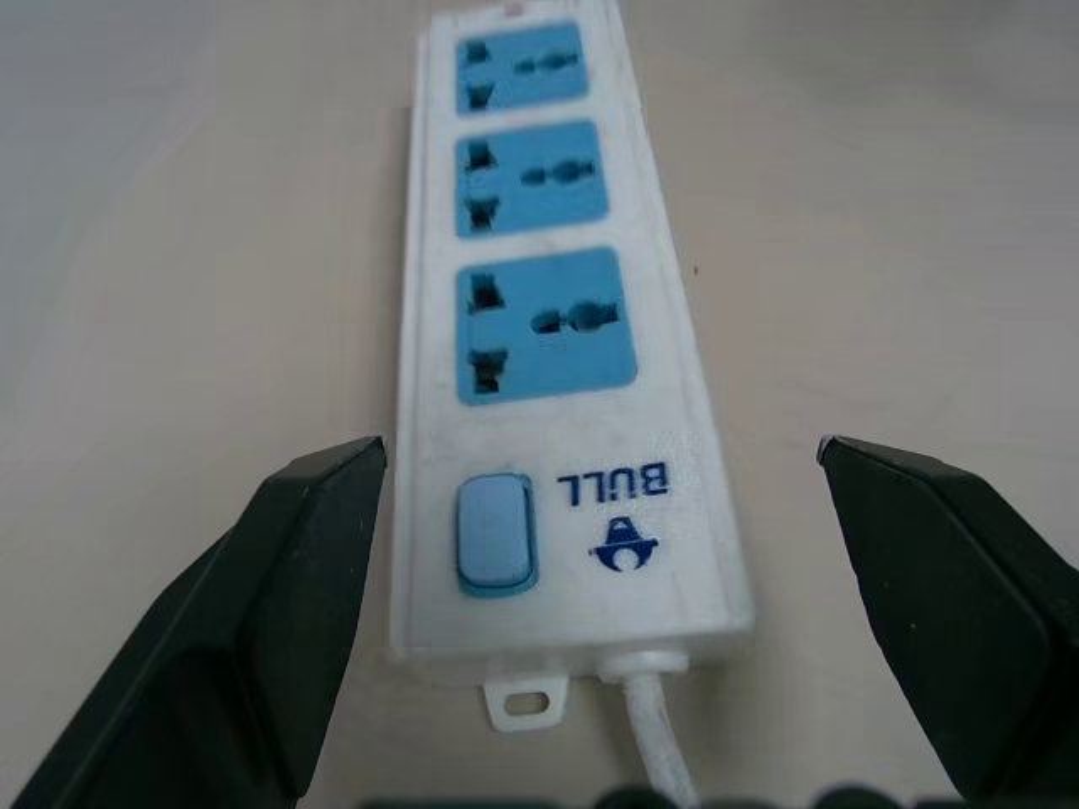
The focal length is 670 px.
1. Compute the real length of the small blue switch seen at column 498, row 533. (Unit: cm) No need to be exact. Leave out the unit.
2
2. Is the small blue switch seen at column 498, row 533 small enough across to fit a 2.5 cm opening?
yes
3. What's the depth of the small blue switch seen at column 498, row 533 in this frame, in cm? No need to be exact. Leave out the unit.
11
